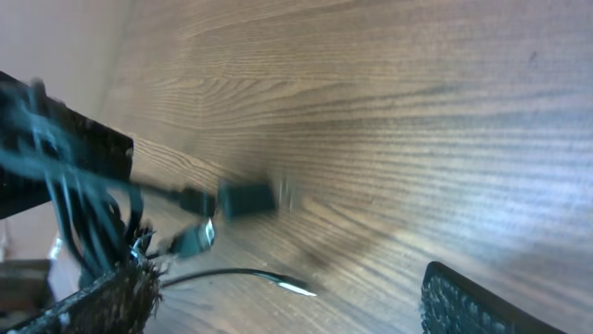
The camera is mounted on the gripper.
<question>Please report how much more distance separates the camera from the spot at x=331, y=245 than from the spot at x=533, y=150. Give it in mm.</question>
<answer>79</answer>
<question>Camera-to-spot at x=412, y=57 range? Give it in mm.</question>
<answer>262</answer>
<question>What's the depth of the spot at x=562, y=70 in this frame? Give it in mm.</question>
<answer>193</answer>
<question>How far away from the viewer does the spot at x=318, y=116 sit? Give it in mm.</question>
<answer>315</answer>
